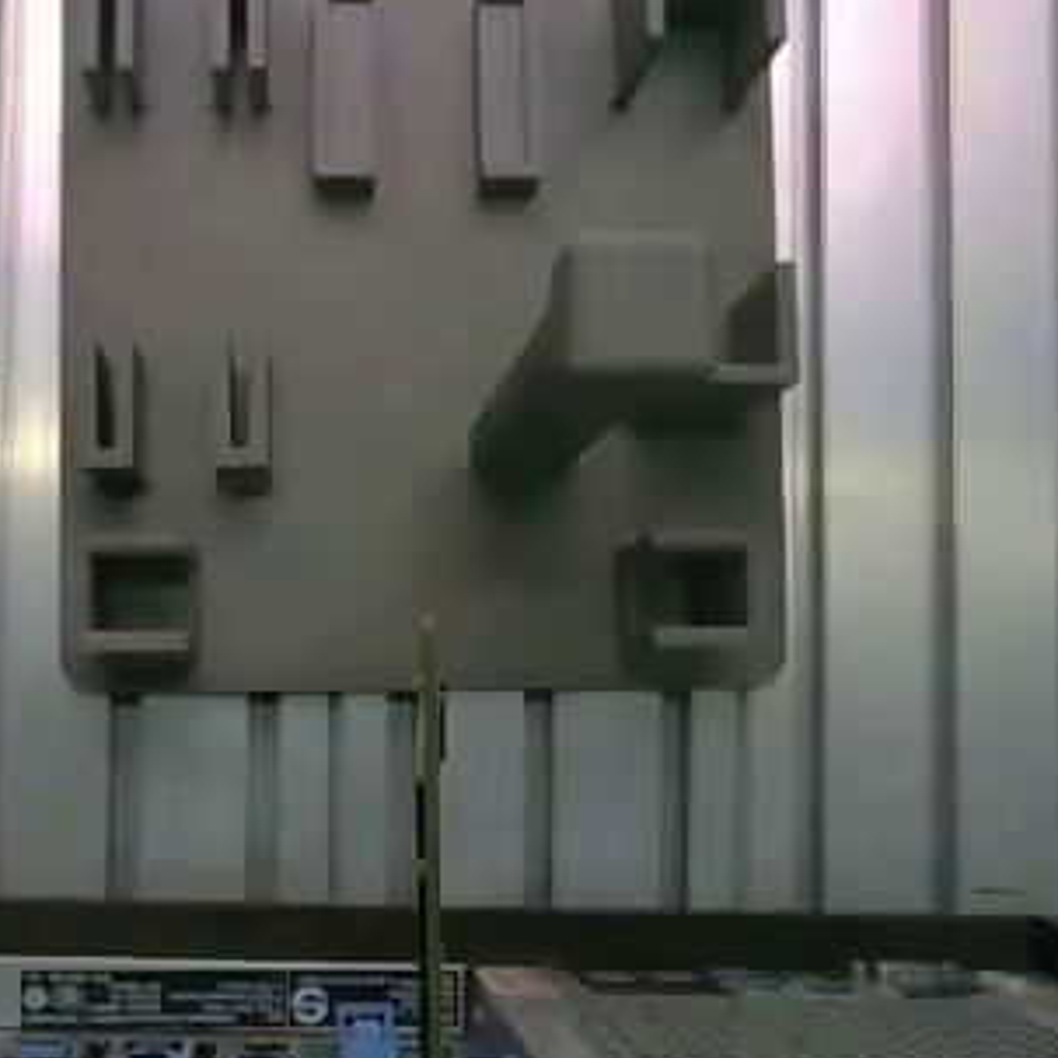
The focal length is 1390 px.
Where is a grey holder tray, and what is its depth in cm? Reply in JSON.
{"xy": [431, 295], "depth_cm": 39.7}
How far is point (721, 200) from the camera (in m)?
0.402
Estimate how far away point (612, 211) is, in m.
0.401
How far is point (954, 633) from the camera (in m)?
0.405
